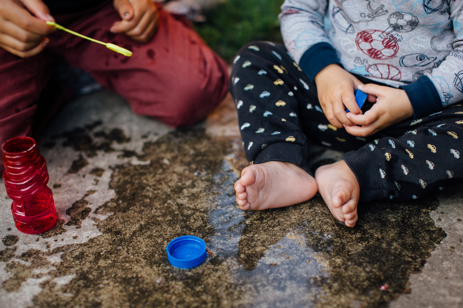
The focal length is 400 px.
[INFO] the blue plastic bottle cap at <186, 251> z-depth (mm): 513
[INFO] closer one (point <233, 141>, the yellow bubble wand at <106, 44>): yellow bubble wand at <106, 44>
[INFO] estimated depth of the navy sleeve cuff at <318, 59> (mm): 627
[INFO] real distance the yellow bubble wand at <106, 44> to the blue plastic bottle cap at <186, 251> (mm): 318
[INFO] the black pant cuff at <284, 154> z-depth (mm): 586
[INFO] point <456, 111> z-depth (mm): 562
